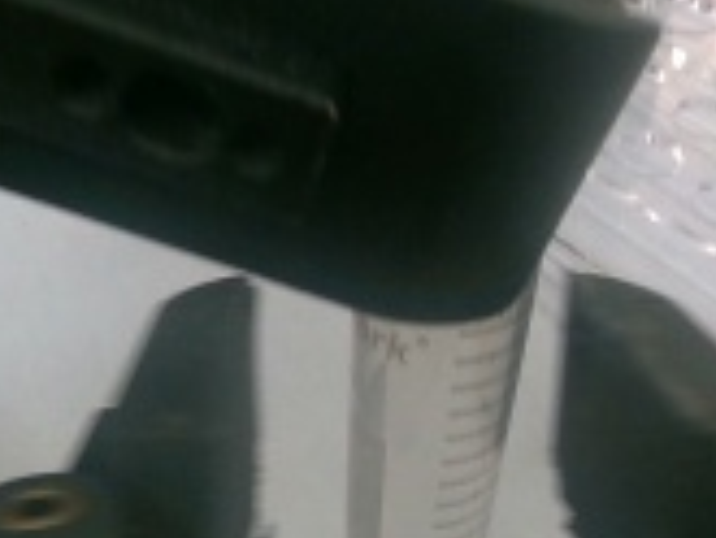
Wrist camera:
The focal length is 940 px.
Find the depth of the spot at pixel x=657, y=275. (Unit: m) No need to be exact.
0.24
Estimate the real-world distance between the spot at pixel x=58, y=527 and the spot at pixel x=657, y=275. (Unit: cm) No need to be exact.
19
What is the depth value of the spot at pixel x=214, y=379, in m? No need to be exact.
0.10
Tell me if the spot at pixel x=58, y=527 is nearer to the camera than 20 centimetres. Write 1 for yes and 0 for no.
1
